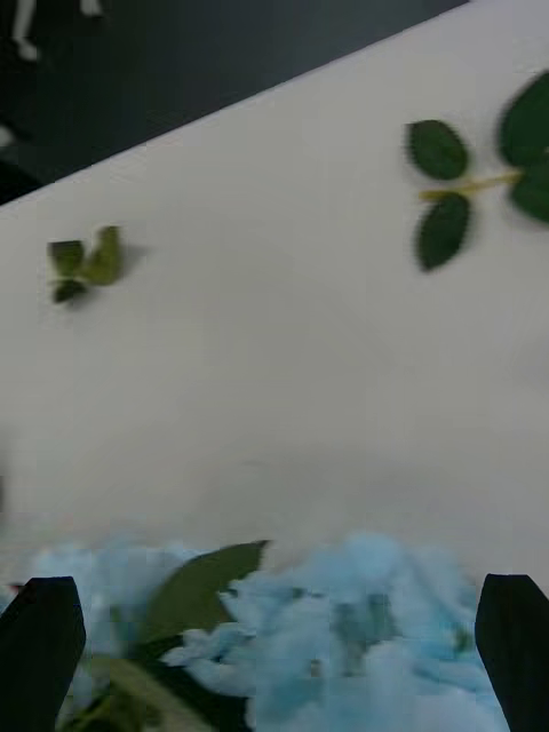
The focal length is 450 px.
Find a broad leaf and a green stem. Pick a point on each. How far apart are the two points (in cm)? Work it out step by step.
Broad leaf: pixel (435, 149), depth ~ 25.6 cm
Green stem: pixel (469, 187), depth ~ 25.1 cm
Gap across the image ~ 2.9 cm
Depth gap = 25.6 - 25.1 = 0.5 cm
Straight-line distance = sqrt(gap across the image**2 + depth gap**2) = sqrt(2.9**2 + 0.5**2) = 2.9 cm
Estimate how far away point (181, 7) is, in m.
1.522
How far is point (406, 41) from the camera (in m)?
0.286
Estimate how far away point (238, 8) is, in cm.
138.7
